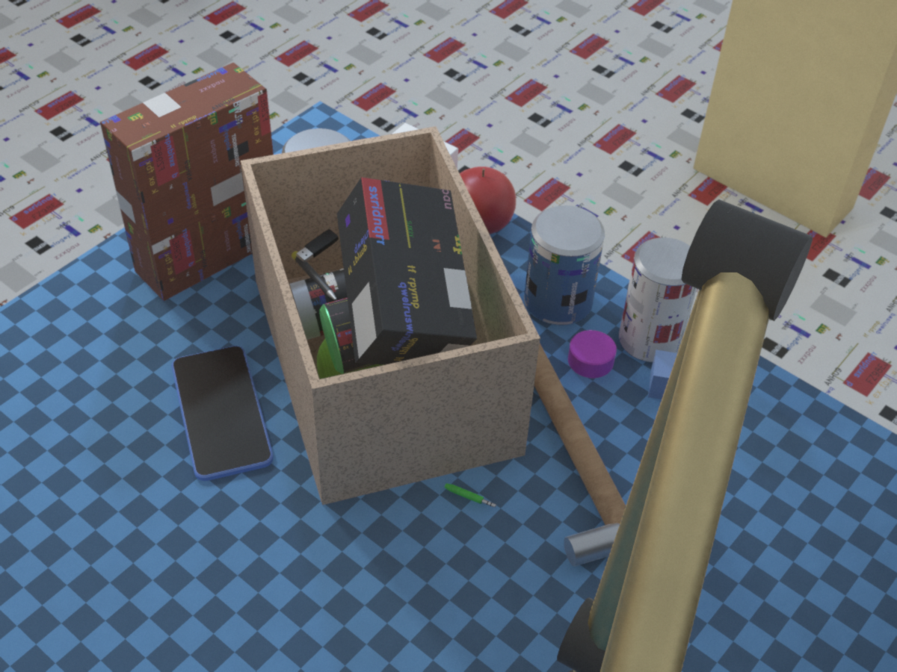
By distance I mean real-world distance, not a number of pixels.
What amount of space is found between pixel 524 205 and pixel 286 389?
1.55 m

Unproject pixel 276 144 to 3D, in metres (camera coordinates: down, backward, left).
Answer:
(-0.232, -1.455, 0.208)

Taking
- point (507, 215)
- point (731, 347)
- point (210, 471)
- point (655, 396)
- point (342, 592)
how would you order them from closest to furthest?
point (731, 347) → point (342, 592) → point (210, 471) → point (655, 396) → point (507, 215)

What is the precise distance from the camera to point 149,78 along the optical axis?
2950 mm

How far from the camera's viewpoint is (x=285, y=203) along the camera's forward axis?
4.003ft

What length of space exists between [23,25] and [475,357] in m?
2.48

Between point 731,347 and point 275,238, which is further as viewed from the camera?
point 275,238

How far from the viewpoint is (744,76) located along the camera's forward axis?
2.53 m

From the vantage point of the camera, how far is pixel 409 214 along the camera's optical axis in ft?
3.50

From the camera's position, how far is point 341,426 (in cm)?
103.4

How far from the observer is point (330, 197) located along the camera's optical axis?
4.044 ft

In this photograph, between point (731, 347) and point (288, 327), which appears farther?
point (288, 327)

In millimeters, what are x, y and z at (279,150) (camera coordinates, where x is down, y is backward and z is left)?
(-224, -1448, 203)

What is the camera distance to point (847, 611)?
1053mm

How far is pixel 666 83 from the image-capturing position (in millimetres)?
2998

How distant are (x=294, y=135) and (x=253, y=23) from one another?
1.83 metres

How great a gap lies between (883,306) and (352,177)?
64.17 inches
